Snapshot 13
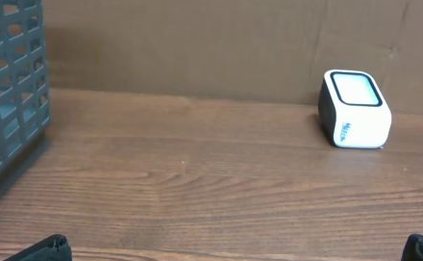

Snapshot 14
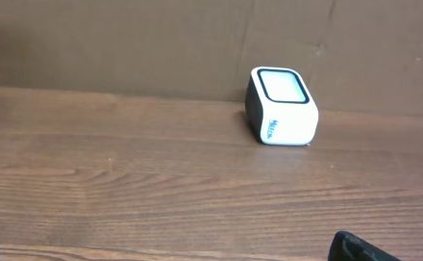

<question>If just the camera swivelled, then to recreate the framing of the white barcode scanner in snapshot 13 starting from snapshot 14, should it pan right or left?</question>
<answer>left</answer>
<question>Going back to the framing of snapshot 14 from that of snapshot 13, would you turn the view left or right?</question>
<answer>right</answer>
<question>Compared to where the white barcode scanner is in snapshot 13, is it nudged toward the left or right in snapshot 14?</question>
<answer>left</answer>
